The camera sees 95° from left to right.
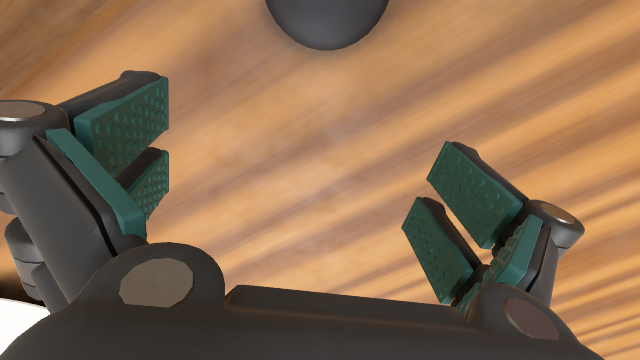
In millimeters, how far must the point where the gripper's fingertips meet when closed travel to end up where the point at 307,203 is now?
106

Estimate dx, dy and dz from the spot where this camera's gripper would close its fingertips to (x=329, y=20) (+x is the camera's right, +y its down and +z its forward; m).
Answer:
(0.011, -0.075, 0.021)

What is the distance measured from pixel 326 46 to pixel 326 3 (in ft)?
0.065

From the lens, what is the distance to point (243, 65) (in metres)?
0.175

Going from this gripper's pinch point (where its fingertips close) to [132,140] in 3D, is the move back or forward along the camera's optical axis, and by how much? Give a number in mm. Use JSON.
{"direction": "back", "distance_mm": 41}

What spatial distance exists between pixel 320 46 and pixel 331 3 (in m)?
0.021

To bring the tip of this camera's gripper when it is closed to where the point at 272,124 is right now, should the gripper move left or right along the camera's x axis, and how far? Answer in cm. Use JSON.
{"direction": "left", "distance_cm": 2.5}

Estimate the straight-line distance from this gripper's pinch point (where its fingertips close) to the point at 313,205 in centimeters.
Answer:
10.8

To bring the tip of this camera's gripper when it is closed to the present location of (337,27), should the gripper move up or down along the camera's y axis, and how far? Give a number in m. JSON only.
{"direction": "up", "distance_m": 0.073}

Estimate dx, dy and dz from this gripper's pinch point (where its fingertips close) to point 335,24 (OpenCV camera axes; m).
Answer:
(0.014, -0.074, 0.022)

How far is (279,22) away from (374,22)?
5.0 cm

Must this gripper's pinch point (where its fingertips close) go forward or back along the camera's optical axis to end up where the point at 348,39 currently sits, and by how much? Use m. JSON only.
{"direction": "forward", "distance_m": 0.027}

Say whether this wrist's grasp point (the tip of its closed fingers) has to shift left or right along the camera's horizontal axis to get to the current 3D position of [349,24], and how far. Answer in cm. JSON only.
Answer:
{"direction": "right", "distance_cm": 2.2}

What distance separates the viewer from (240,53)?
0.562 feet

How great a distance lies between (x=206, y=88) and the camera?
0.591 feet

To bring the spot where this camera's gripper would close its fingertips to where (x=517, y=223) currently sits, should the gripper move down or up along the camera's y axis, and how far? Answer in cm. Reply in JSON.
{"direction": "down", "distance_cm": 2.0}

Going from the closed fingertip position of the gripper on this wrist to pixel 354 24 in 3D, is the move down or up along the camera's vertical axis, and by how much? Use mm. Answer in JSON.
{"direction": "up", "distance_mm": 74}

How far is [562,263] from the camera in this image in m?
0.296

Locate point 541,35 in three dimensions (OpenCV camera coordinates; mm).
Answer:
(135, -88, 179)

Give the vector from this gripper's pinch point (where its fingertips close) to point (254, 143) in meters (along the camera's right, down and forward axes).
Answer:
(-0.039, -0.019, 0.073)
